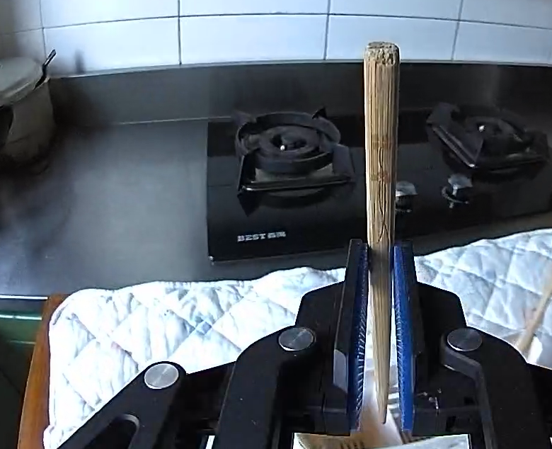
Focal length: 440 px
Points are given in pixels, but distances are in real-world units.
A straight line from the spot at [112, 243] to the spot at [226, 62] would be 482 millimeters long.
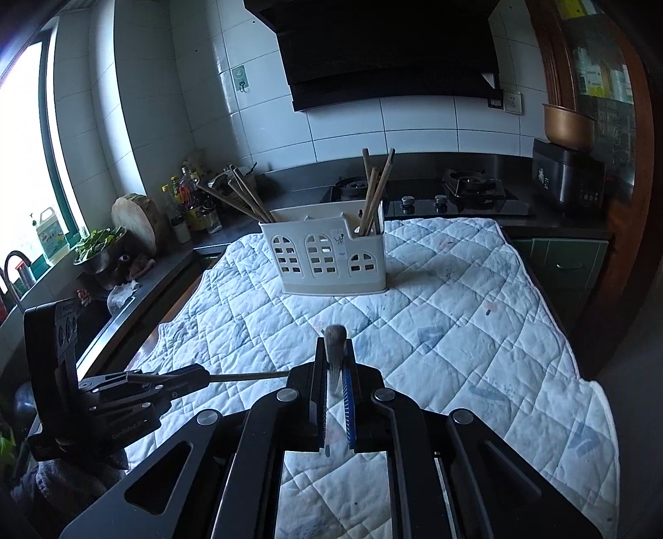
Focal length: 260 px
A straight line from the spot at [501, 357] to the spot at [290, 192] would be 1133 millimeters long.
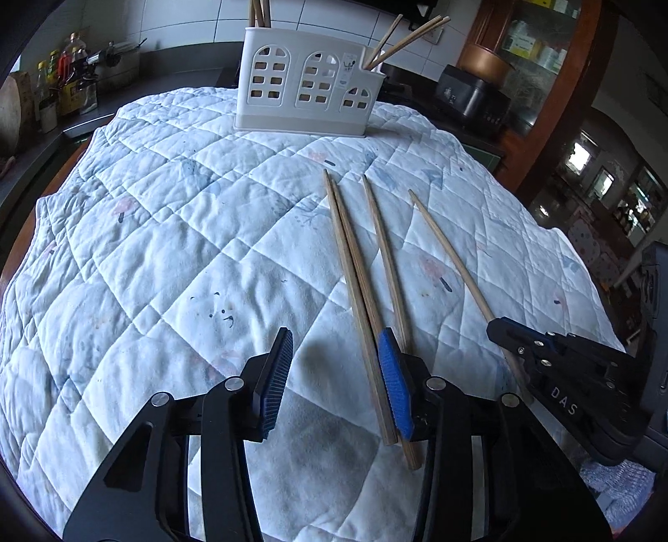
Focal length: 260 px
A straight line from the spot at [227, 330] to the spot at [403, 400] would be 100 millimeters long.
